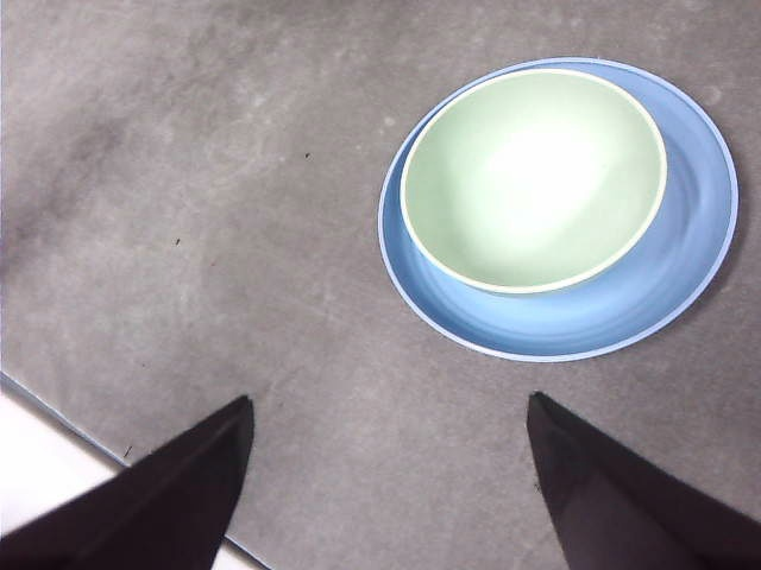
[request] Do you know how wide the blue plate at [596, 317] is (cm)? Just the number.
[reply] 20.0
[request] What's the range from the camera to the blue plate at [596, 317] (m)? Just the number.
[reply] 0.301
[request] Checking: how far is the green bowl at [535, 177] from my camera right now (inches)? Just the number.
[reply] 13.6
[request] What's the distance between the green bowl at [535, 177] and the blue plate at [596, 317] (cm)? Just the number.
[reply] 10.1
